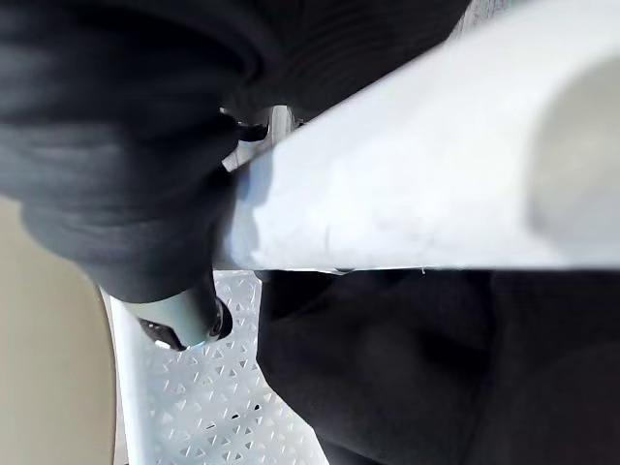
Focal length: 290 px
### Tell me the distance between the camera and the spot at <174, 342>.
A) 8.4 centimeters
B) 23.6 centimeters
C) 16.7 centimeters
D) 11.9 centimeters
A) 8.4 centimeters

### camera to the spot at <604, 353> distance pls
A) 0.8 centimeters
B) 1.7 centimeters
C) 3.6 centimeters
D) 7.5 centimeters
D) 7.5 centimeters

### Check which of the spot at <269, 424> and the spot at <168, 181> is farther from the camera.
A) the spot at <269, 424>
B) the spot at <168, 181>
A) the spot at <269, 424>

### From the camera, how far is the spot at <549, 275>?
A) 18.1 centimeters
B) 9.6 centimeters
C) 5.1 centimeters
B) 9.6 centimeters

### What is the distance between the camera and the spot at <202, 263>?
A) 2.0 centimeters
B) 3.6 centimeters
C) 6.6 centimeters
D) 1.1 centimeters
C) 6.6 centimeters

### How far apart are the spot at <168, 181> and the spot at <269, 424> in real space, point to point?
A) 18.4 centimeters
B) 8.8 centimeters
A) 18.4 centimeters

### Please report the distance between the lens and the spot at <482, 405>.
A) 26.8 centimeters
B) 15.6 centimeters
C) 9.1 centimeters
C) 9.1 centimeters

